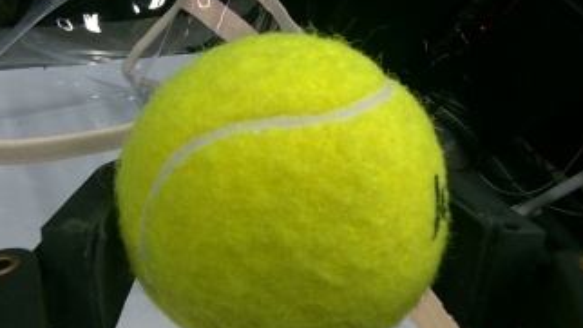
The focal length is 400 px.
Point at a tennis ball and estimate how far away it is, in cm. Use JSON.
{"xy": [283, 176], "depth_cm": 5.7}
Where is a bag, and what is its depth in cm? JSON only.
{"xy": [26, 49], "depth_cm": 40.3}
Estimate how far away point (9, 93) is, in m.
0.387
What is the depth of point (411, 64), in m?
1.614
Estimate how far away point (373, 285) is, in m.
0.061
